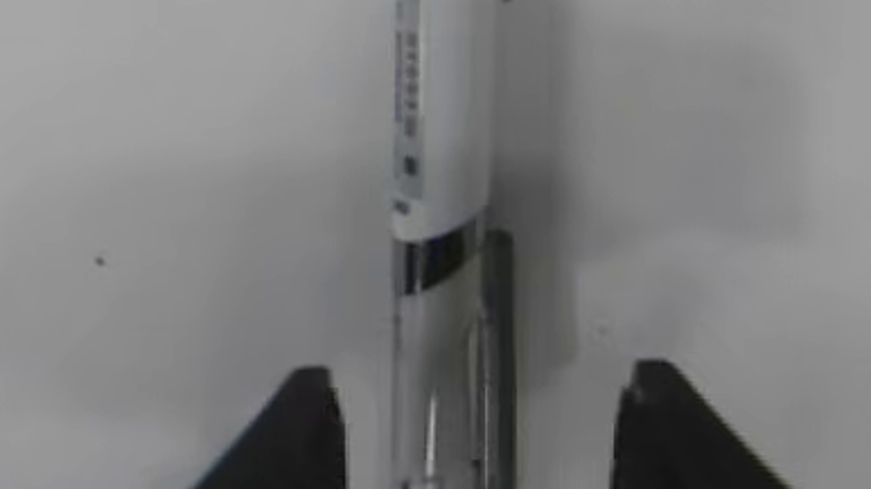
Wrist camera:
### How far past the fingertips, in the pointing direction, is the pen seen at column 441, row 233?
0.014 metres

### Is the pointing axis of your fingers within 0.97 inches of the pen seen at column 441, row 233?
Yes

